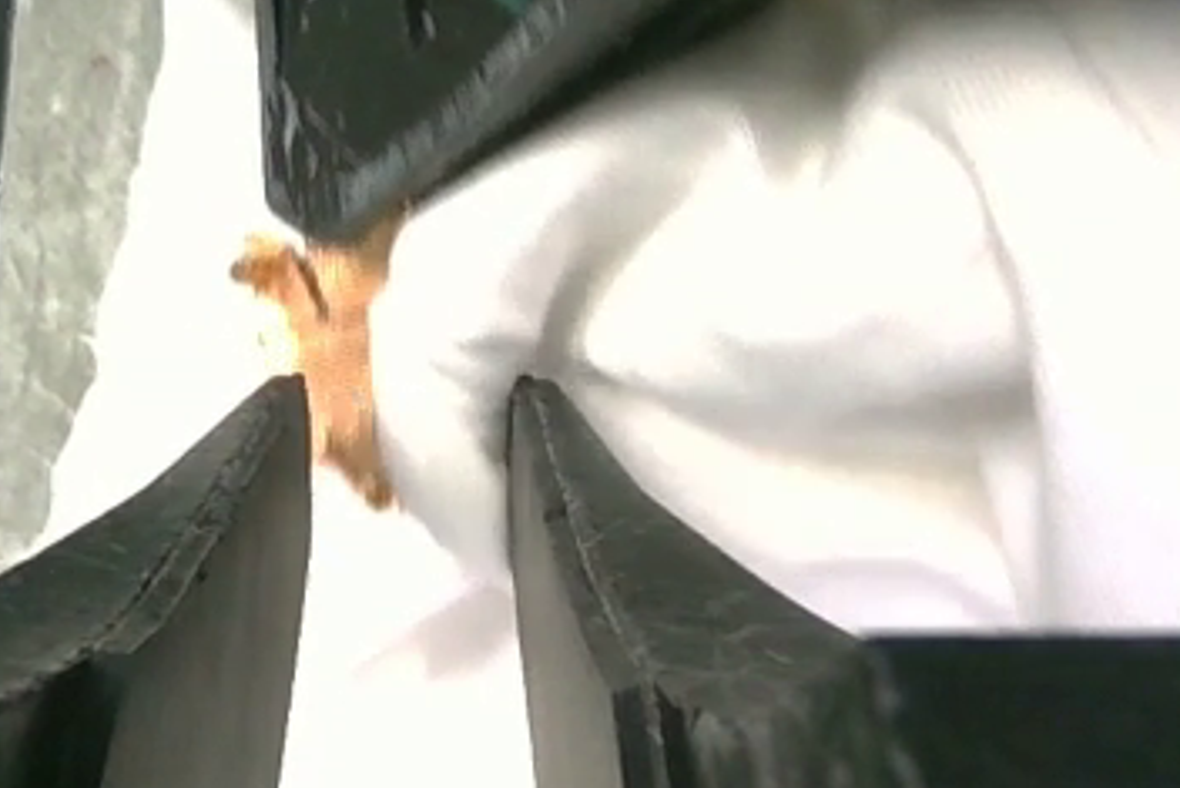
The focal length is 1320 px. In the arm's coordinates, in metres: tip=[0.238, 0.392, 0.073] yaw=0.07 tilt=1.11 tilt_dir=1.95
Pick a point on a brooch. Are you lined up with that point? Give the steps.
Brooch: pixel (343, 363)
Spot straight below the gripper: (405, 406)
Gap right in the picture ≈ -0.013 m
Gap up in the picture ≈ 0.006 m
Picture right, in the arm's axes = (cos(yaw), sin(yaw)) = (cos(0.07), sin(0.07)) = (0.998, 0.070)
Picture up, in the arm's axes = (-sin(yaw), cos(yaw)) = (-0.070, 0.998)
Move = gap right * picture right + gap up * picture up = -0.013 * (0.998, 0.070) + 0.006 * (-0.070, 0.998) = (-0.013, 0.005) m
New position = tip + move = (0.238, 0.392) + (-0.013, 0.005) = (0.225, 0.397) m
Length of the move = sqrt((-0.013)^2 + 0.005^2) = 0.014 m
Lined up (within 0.02 m)? 0.014 < 0.02, so yes
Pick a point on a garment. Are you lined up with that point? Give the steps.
Garment: pixel (829, 290)
Spot straight below the gripper: (405, 406)
Gap right in the picture ≈ 0.053 m
Gap up in the picture ≈ 0.009 m
Picture right, in the arm's axes = (cos(yaw), sin(yaw)) = (cos(0.07), sin(0.07)) = (0.998, 0.070)
Picture up, in the arm's axes = (-sin(yaw), cos(yaw)) = (-0.070, 0.998)
Move = gap right * picture right + gap up * picture up = 0.053 * (0.998, 0.070) + 0.009 * (-0.070, 0.998) = (0.052, 0.013) m
New position = tip + move = (0.238, 0.392) + (0.052, 0.013) = (0.290, 0.405) m
Length of the move = sqrt(0.052^2 + 0.013^2) = 0.054 m
Lined up (within 0.02 m)? 0.054 >= 0.02, so no
